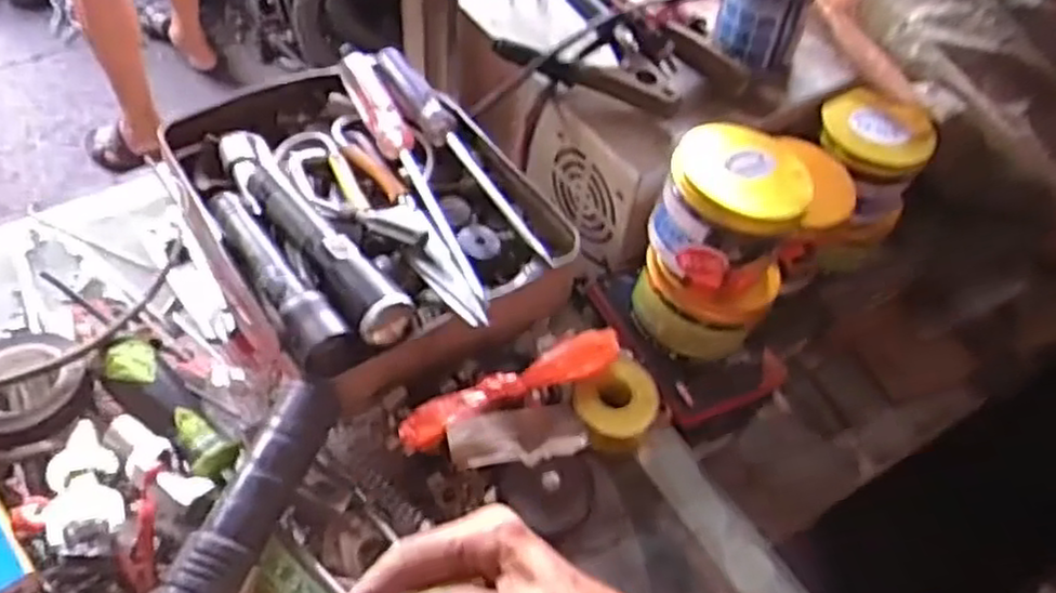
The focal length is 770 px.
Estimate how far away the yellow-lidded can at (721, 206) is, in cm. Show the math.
Edges: (758, 130), (700, 287)
Real span ~ 10.3 cm
Apparent span = sqrt((758 - 700)**2 + (287 - 130)**2) = 167 px
Depth = focal length * real span / apparent span = 770 * 10.3 / 167 = 47.5 cm
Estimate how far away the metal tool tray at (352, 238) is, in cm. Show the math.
Edges: (216, 283), (503, 150)
Real span ~ 21.0 cm
Apparent span = sqrt((503 - 216)**2 + (283 - 150)**2) = 316 px
Depth = focal length * real span / apparent span = 770 * 21.0 / 316 = 51.2 cm
